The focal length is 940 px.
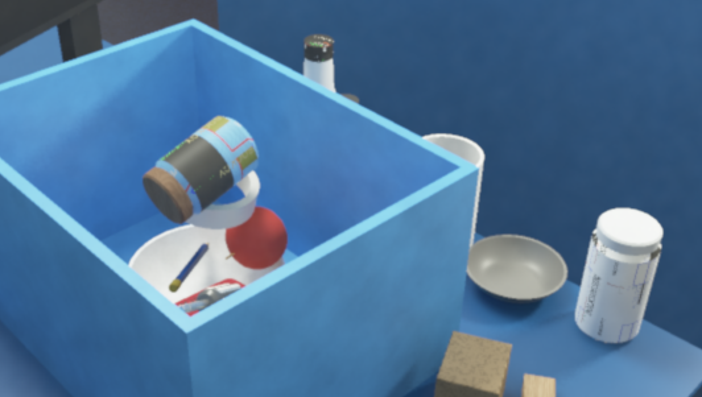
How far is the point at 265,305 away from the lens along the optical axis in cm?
66.4

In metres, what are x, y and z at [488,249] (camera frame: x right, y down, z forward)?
(0.150, 0.056, 1.034)

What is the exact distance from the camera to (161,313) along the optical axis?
2.080ft

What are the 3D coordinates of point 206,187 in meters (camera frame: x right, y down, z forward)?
(-0.129, -0.009, 0.839)

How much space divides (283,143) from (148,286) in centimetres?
34.6

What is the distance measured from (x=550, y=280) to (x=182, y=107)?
445 millimetres

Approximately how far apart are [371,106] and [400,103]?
7.0 cm

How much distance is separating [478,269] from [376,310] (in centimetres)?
26.8

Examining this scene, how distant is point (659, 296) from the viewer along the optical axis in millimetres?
1386

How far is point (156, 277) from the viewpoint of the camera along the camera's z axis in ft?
3.191

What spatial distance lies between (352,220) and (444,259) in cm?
14.5

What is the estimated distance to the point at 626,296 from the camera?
898 mm

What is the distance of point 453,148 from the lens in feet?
3.425

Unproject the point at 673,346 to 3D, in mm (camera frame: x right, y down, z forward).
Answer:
(319, 146, 939)

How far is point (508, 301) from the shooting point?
0.965m

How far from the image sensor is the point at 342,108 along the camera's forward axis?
87.7 centimetres

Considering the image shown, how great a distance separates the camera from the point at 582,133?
4.463 feet
